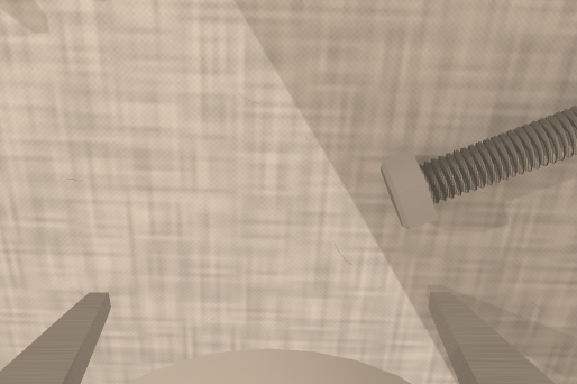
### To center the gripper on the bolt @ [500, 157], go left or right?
Right.

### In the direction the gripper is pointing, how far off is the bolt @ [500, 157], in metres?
The bolt @ [500, 157] is 0.057 metres ahead.

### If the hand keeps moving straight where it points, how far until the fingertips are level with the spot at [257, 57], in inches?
Looks like 3.0 inches.

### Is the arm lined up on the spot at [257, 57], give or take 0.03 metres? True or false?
false

